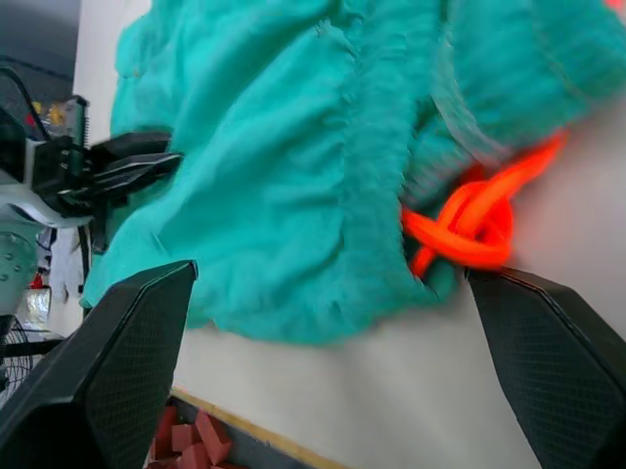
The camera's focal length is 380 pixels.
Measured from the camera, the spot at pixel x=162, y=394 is 7.9 centimeters away.
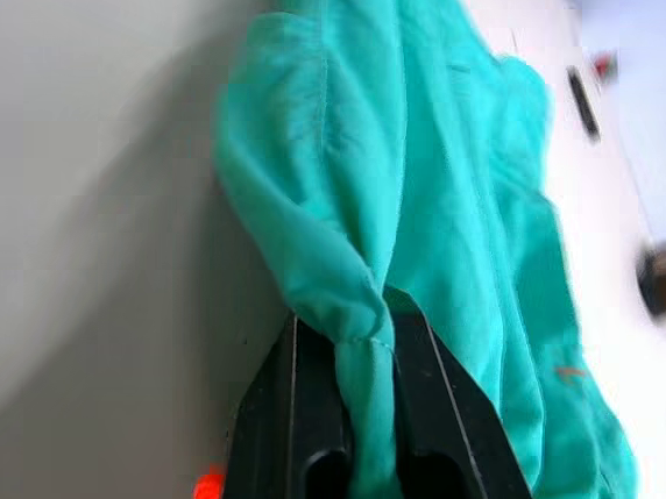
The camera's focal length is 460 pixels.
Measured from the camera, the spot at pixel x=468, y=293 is 10.8 centimeters away.
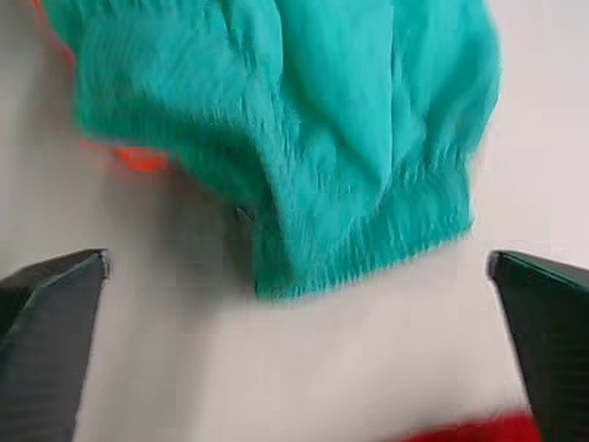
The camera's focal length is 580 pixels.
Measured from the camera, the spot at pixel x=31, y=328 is 6.9 centimeters away.
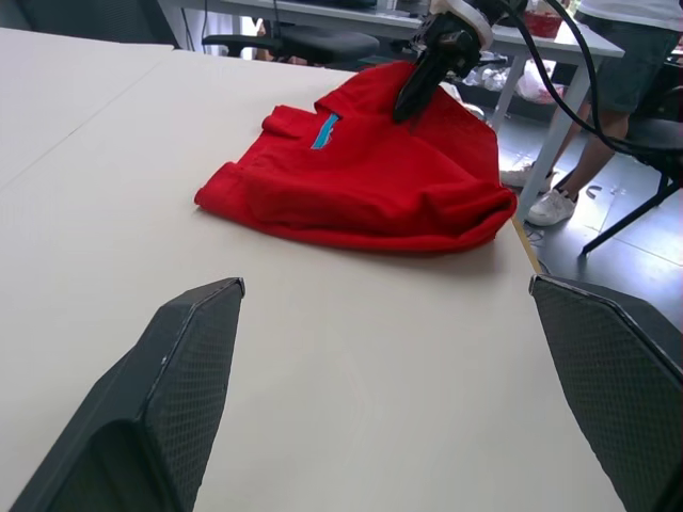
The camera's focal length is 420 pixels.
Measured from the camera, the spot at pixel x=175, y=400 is 6.3 centimeters away.
